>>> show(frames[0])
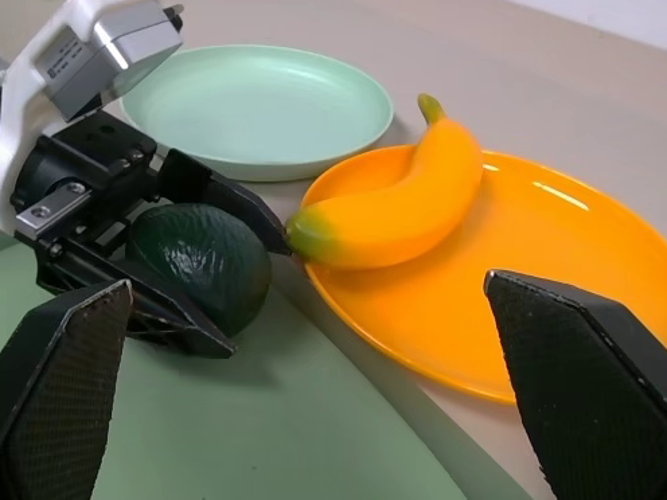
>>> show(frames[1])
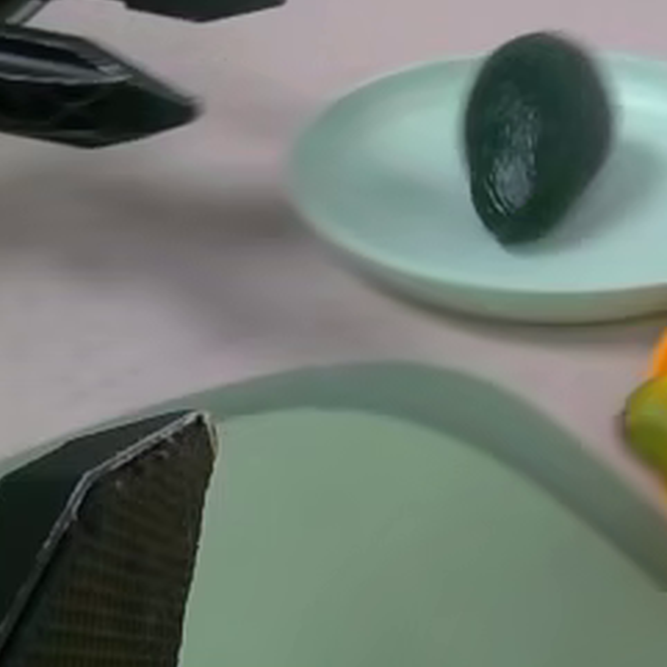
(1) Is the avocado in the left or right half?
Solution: right
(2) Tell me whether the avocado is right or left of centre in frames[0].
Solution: left
